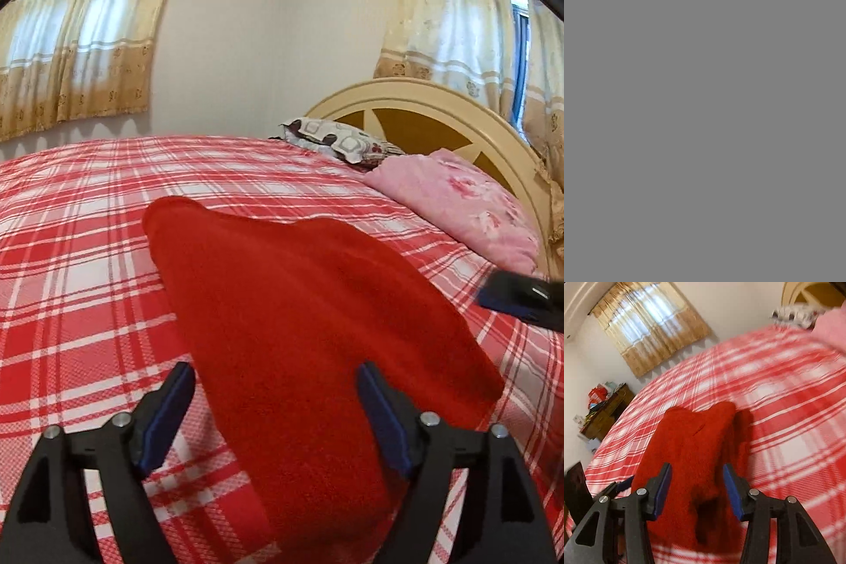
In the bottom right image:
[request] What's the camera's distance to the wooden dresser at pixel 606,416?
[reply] Close to 160.5 cm.
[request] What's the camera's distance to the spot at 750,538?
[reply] Close to 4.0 cm.
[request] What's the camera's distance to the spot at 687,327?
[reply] Close to 155.6 cm.
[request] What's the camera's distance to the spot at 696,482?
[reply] Close to 14.9 cm.
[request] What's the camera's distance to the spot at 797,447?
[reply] Close to 15.2 cm.
